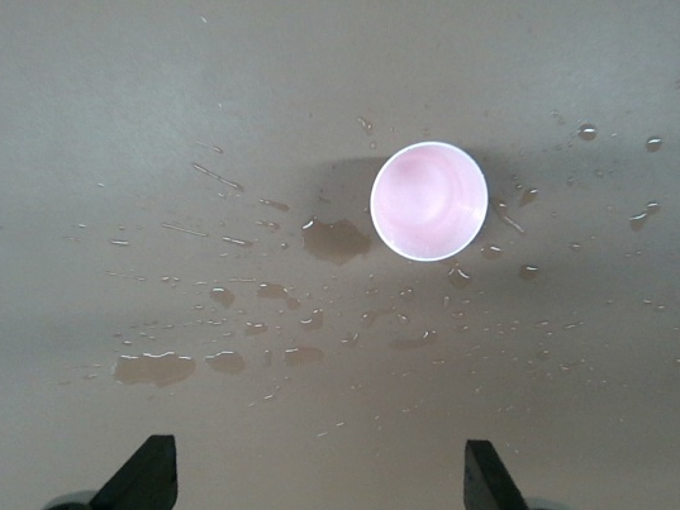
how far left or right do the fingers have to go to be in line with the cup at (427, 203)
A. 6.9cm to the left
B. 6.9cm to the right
B. 6.9cm to the right
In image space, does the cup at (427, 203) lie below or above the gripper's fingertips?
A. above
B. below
A. above
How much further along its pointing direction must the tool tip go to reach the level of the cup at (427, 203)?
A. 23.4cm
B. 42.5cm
A. 23.4cm
